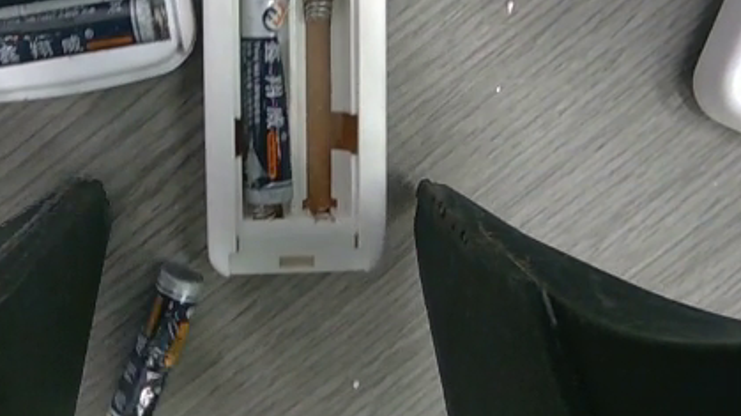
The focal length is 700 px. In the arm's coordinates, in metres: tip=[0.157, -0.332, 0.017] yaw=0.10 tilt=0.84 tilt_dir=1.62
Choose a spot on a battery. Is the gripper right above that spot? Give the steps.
Battery: pixel (158, 347)
Where the gripper would land: (260, 202)
Error right in the image ≈ -0.022 m
Error up in the image ≈ -0.032 m
Image right, in the arm's axes = (cos(yaw), sin(yaw)) = (cos(0.10), sin(0.10)) = (0.995, 0.100)
Image up, in the arm's axes = (-sin(yaw), cos(yaw)) = (-0.100, 0.995)
Move = error right * image right + error up * image up = -0.022 * (0.995, 0.100) + (-0.032) * (-0.100, 0.995) = (-0.019, -0.034) m
Target = tip + move = (0.157, -0.332) + (-0.019, -0.034) = (0.138, -0.366) m
Distance to move = sqrt((-0.019)^2 + (-0.034)^2) = 0.039 m
Lined up (within 0.02 m)? 0.039 >= 0.02, so no
